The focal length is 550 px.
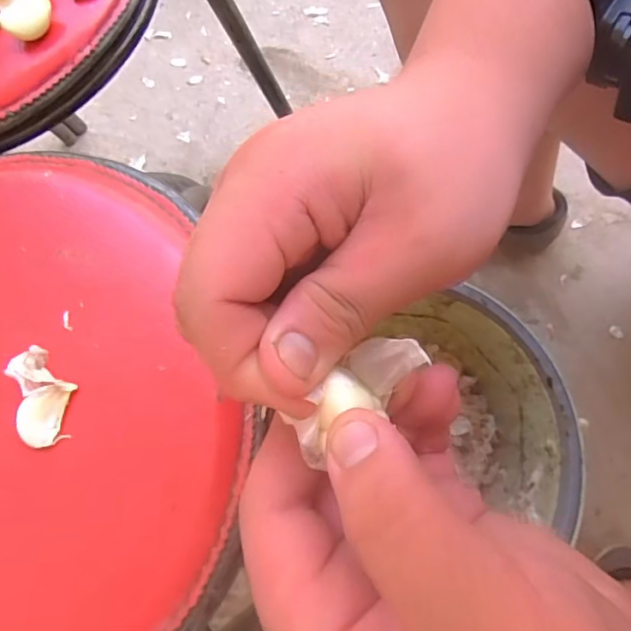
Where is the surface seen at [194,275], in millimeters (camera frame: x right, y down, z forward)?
(-31, -11, 144)

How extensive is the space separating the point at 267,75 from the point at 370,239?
50.2 cm

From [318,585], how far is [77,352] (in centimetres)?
19.0

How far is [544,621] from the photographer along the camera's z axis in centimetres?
12.0

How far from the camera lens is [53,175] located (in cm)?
31.8

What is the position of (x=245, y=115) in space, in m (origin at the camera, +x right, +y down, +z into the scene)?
(-0.105, -0.300, 0.797)

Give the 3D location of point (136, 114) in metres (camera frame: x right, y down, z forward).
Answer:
(-0.266, -0.302, 0.806)

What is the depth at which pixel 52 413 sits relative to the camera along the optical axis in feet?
0.92

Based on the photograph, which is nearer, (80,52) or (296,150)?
(296,150)

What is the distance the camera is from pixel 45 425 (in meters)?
0.28

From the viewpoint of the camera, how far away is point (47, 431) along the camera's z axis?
0.28m

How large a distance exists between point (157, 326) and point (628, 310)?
612mm

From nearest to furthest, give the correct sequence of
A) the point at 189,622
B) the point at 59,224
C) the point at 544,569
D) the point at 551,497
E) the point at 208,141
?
the point at 544,569
the point at 189,622
the point at 59,224
the point at 551,497
the point at 208,141

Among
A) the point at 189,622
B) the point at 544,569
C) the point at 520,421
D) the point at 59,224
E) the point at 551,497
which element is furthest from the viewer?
the point at 520,421

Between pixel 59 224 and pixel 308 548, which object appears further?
pixel 59 224

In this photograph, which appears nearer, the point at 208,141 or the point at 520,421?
the point at 520,421

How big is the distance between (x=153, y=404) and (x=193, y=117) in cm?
62.0

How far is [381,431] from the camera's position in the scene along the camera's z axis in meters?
0.14

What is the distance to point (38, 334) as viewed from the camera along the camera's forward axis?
0.29 meters

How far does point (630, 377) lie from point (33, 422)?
0.64m

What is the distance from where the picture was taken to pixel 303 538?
157mm

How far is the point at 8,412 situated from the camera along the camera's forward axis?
11.38 inches

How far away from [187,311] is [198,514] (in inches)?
6.25
